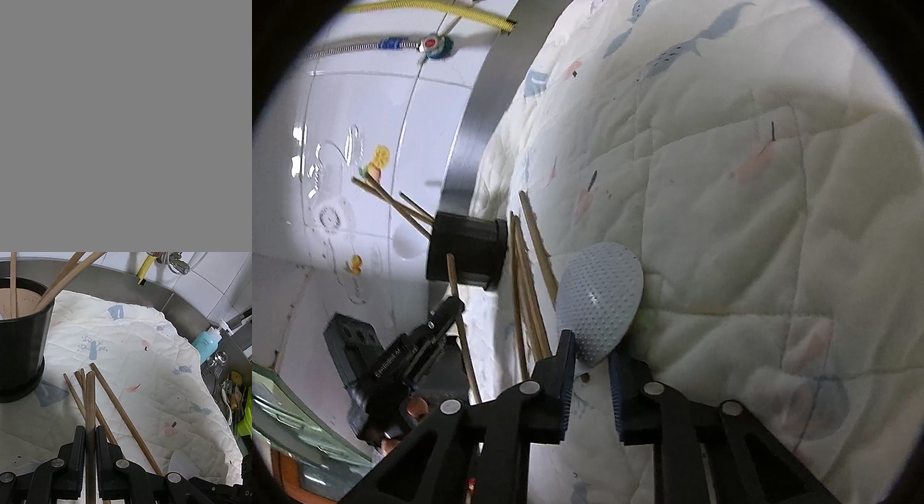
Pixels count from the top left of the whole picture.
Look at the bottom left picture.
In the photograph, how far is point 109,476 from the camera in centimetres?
6.9

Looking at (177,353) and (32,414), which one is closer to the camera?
(32,414)

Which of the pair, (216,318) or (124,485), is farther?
(216,318)

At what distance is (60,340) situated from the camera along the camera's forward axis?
0.855ft

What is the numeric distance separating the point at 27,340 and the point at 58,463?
0.106m

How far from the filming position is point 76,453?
8.2 cm

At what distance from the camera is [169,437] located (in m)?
0.246

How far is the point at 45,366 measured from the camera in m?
0.216

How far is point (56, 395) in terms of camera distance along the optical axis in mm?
198

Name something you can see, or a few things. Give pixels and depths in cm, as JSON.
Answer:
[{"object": "black utensil pot", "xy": [2, 350], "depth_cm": 10.8}, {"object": "teal bottle", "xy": [208, 341], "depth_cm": 44.4}, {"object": "wooden chopstick", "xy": [90, 404], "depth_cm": 13.1}]

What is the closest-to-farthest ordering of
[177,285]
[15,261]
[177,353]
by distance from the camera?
[15,261] < [177,353] < [177,285]

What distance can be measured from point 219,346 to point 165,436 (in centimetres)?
57.9

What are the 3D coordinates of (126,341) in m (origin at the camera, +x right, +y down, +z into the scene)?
(0.002, -0.075, 0.347)

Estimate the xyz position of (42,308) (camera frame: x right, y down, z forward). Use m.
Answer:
(-0.069, -0.062, 0.124)

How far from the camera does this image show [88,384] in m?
0.140

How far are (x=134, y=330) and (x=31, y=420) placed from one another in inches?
12.11

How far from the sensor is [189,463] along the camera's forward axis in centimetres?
23.4

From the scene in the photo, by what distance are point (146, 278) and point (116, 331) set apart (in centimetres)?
21.8
